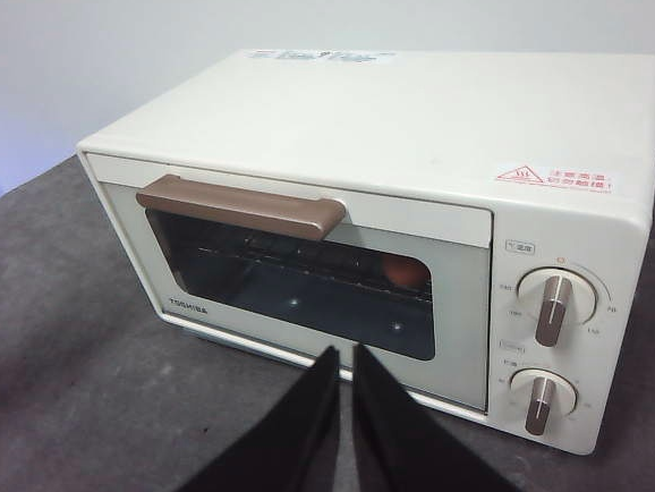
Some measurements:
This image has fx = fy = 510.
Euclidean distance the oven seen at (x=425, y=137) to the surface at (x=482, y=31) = 0.41 m
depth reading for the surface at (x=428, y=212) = 0.26 m
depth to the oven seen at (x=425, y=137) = 0.30 m
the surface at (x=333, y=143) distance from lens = 0.31 m
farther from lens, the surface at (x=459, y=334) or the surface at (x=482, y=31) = the surface at (x=482, y=31)
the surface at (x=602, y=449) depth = 0.34 m
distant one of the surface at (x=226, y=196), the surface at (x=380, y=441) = the surface at (x=226, y=196)
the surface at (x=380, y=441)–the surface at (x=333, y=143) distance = 0.25 m
